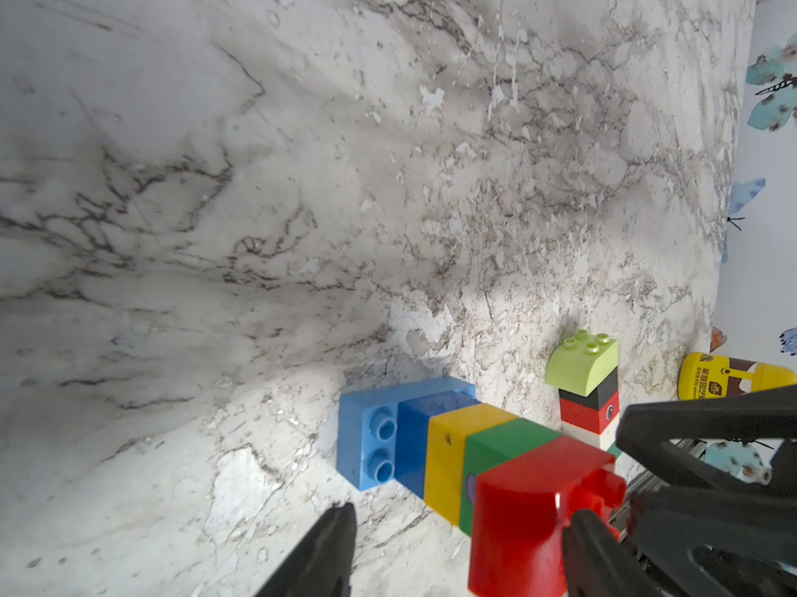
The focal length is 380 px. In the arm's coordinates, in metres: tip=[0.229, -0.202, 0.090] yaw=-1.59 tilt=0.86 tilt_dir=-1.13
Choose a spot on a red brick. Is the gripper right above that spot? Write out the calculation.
Red brick: pixel (519, 525)
Spot straight below the gripper: (310, 427)
Error right in the picture ≈ 0.012 m
Error up in the picture ≈ -0.001 m
Picture right, in the arm's axes = (cos(yaw), sin(yaw)) = (cos(-1.59), sin(-1.59)) = (-0.019, -1.000)
Picture up, in the arm's axes = (-sin(yaw), cos(yaw)) = (1.000, -0.019)
Move = error right × picture right + error up × picture up = 0.012 × (-0.019, -1.000) + (-0.001) × (1.000, -0.019) = (-0.001, -0.012) m
Target = tip + move = (0.229, -0.202) + (-0.001, -0.012) = (0.228, -0.214) m
Distance to move = √((-0.001)² + (-0.012)²) = 0.012 m
Lined up (within 0.02 m)? 0.012 < 0.02, so yes
